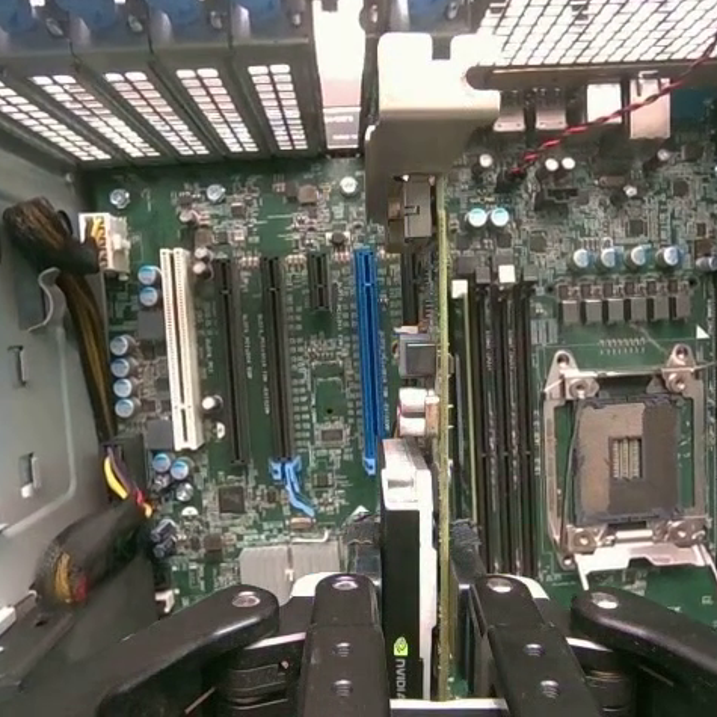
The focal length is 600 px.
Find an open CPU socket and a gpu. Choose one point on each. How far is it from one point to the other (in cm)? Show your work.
Open CPU socket: at (625, 453), depth ≈ 27.4 cm
Gpu: at (409, 523), depth ≈ 12.6 cm
Offset across the image ≈ 10.9 cm
Depth offset = 27.4 - 12.6 = 14.8 cm
Total distance = √(offset across the image² + depth offset²) = √(10.9² + 14.8²) = 18.4 cm
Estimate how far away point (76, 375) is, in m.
0.247
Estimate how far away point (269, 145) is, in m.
0.239
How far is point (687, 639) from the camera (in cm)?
8.8
